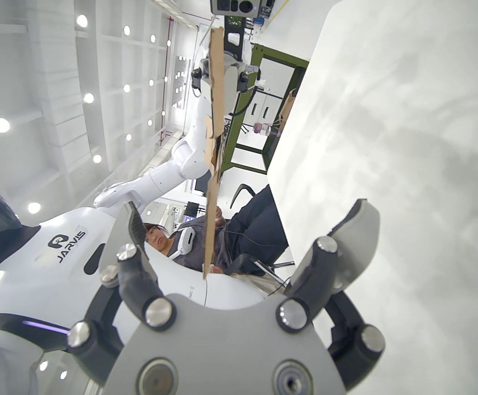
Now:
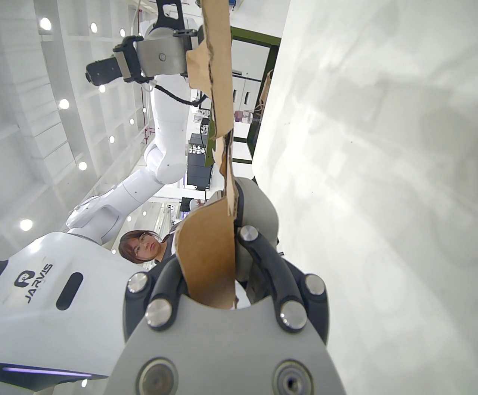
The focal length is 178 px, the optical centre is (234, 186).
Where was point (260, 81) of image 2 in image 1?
[281, 98]
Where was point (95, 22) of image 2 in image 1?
[128, 25]
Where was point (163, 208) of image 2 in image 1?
[167, 209]
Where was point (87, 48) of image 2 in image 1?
[117, 49]
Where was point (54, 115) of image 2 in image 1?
[78, 107]
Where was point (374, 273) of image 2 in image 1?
[377, 267]
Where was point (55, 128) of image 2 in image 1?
[77, 120]
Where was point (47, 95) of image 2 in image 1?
[74, 87]
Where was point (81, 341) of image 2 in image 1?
hidden
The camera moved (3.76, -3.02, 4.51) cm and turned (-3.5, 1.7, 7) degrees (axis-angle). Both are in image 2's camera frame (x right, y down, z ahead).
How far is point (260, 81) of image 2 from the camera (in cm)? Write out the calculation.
In image 1: (281, 98)
Lens distortion: small
Corrected for the turn = (281, 98) rotated by (3.5, -1.7, -7) degrees = (265, 80)
Parallax in x = 265 - 260 = 5 px, too small to triangulate
Depth by eye ~ 111.0 cm
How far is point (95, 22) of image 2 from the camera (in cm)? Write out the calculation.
In image 1: (128, 25)
Lens distortion: too large to triangulate
Depth by eye ~ 403.6 cm
